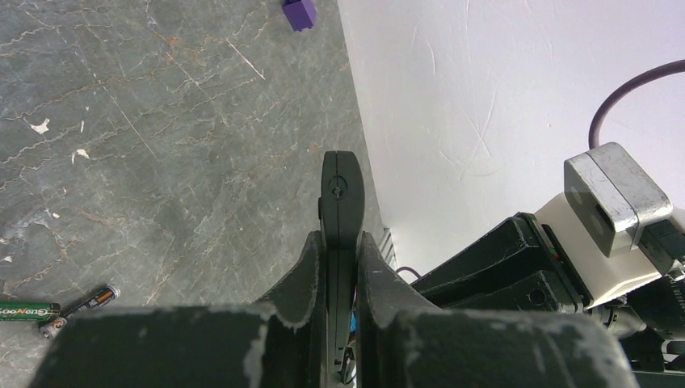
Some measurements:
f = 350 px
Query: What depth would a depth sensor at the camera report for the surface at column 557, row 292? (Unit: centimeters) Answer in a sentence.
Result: Seen from the camera, the surface at column 557, row 292 lies at a depth of 17.1 centimetres.
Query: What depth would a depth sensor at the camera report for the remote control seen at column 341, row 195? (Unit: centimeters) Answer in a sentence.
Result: Looking through the camera, the remote control seen at column 341, row 195 is about 11.4 centimetres away.
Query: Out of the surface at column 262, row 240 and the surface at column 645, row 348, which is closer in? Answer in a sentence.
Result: Of the surface at column 262, row 240 and the surface at column 645, row 348, the lower depth value goes to the surface at column 645, row 348.
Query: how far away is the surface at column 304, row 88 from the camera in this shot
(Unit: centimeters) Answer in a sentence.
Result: From the lens, the surface at column 304, row 88 is about 51.6 centimetres away.
